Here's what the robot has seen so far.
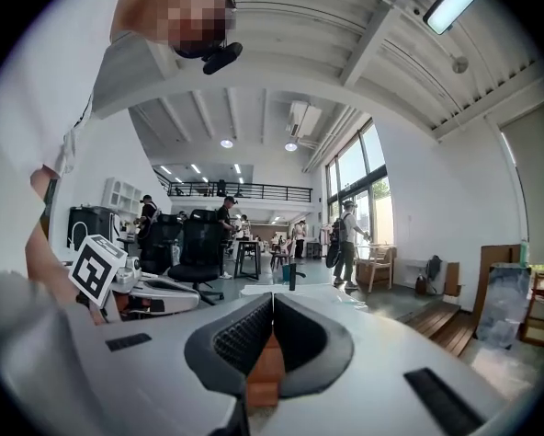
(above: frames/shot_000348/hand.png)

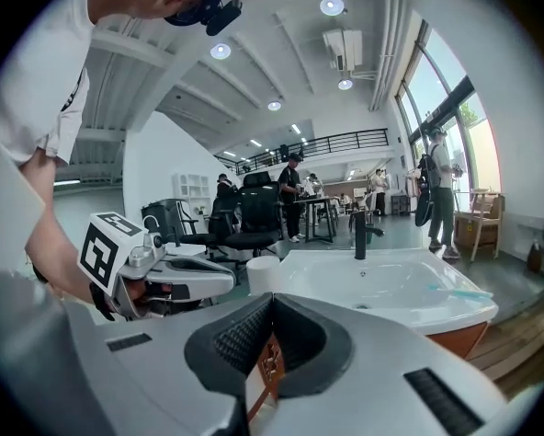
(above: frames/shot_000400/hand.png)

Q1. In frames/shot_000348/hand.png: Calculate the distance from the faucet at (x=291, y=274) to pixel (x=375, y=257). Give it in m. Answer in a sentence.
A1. A straight line from the faucet at (x=291, y=274) to pixel (x=375, y=257) would be 1.96 m long.

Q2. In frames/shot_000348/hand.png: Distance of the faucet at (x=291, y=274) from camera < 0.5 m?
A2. No.

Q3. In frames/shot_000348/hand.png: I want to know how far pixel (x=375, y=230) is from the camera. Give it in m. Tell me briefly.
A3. In camera coordinates, pixel (x=375, y=230) has a depth of 3.38 m.

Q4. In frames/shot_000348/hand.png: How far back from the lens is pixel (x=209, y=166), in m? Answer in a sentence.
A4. The estimated depth of pixel (x=209, y=166) from the camera is 7.80 m.

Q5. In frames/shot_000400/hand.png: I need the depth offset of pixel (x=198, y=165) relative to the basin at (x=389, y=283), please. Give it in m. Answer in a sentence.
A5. Pixel (x=198, y=165) sits deeper in the scene than the basin at (x=389, y=283), by 3.76 m.

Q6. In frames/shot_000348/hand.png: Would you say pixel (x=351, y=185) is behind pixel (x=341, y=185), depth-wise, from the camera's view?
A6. No.

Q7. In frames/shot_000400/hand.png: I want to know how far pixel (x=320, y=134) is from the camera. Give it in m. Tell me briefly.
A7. Looking through the camera, pixel (x=320, y=134) is about 5.99 m away.

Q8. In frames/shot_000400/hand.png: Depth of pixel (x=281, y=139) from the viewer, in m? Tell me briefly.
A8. The distance between the lens and pixel (x=281, y=139) is 7.52 m.

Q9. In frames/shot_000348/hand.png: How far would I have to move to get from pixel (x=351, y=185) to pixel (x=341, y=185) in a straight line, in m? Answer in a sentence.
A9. Measured point to point, pixel (x=351, y=185) and pixel (x=341, y=185) are 0.75 m apart.

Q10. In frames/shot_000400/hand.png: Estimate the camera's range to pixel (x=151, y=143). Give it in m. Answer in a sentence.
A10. Relative to the camera, pixel (x=151, y=143) sits at a depth of 2.68 m.

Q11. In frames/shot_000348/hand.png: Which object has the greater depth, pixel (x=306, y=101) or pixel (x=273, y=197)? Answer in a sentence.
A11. Of pixel (x=306, y=101) and pixel (x=273, y=197), the one sitting further away is pixel (x=273, y=197).

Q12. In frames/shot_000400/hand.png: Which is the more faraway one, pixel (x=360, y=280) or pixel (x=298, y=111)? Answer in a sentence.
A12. In terms of distance to the camera, between pixel (x=360, y=280) and pixel (x=298, y=111) the larger belongs to pixel (x=298, y=111).

